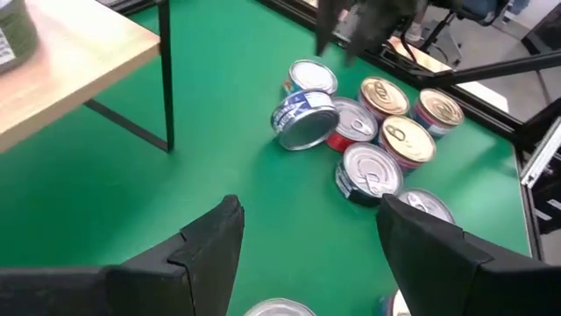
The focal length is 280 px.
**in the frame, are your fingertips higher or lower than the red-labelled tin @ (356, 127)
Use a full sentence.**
The fingertips are lower in the frame.

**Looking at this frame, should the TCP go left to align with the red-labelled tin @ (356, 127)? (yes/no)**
No.

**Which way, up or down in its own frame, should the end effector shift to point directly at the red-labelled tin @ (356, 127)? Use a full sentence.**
For pointing at the red-labelled tin @ (356, 127), the required vertical shift in the tool frame is down.

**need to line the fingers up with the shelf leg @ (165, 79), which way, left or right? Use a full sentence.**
Measured against the claw, the shelf leg @ (165, 79) lies left.

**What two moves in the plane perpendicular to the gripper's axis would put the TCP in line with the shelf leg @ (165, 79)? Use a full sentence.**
To center the shelf leg @ (165, 79) on the tool axis, the gripper moves 11.4 cm to the left and 3.8 cm up.

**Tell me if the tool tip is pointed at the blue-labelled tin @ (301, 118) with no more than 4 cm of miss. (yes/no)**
Yes.

